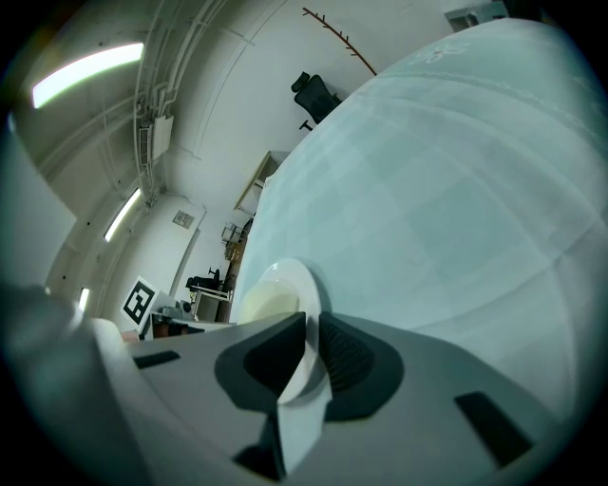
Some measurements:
Operator: camera distance: the spot at pixel x=244, y=152 less than the spot at pixel x=218, y=183?
Robot: Yes.
Operator: Which one is more distant from the lens: the spot at pixel x=332, y=251 or the spot at pixel x=187, y=218?
Robot: The spot at pixel x=187, y=218.
Operator: What's the camera's distance to the spot at pixel x=219, y=197? I need it in metres.
Robot: Approximately 3.57 m.
Operator: What's the range from the camera to the spot at pixel x=428, y=272? I need it in metres.
Robot: Approximately 0.07 m.
Operator: Camera distance of the spot at pixel x=242, y=140? I need it in metres.
Robot: Approximately 2.34 m.
